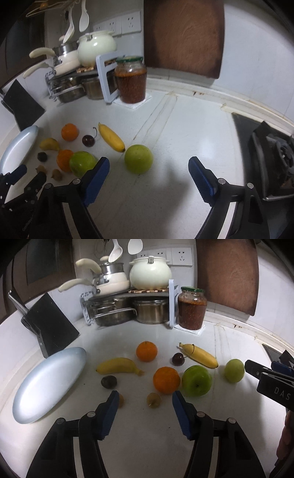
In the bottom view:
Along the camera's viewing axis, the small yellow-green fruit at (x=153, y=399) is seventeen centimetres out.
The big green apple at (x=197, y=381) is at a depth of sixteen centimetres.
